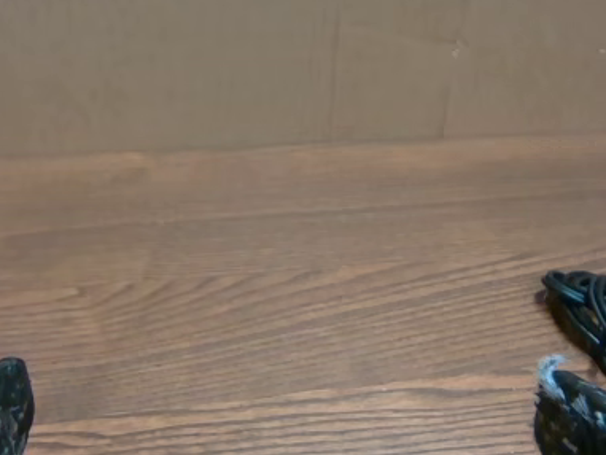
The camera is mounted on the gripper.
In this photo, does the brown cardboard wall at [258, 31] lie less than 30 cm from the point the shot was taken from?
nope
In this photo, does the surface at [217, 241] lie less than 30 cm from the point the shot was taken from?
nope
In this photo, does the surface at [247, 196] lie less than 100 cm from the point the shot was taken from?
yep
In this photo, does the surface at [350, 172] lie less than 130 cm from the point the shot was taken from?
yep
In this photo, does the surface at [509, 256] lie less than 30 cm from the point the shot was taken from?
nope
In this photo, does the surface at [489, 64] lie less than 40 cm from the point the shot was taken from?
nope
